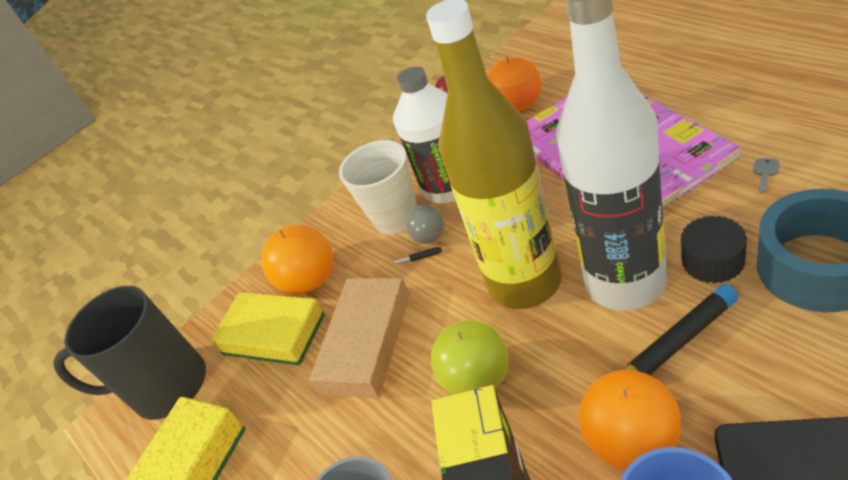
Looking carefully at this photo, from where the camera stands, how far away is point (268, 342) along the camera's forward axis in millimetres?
702

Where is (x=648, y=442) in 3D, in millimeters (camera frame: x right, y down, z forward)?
(160, 144, 495)

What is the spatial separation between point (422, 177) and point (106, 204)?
1871 millimetres

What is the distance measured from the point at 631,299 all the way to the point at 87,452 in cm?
56.0

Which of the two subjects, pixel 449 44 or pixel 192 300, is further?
pixel 192 300

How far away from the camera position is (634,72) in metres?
0.879

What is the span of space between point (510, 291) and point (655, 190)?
0.171 m

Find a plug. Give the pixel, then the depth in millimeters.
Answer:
[420, 255], 754 millimeters

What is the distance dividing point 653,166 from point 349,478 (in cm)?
33.0

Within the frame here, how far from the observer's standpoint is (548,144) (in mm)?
815

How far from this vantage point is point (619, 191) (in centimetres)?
53.5

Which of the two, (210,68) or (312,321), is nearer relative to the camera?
(312,321)

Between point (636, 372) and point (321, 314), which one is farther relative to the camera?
point (321, 314)

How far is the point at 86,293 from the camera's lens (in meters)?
2.028

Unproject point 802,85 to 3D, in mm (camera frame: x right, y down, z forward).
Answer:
(423, -173, 777)

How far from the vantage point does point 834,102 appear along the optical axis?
0.745 meters

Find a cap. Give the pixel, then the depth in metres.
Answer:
(713, 249), 0.620 metres

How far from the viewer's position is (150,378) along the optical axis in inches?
26.41

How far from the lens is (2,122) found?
255.5 cm
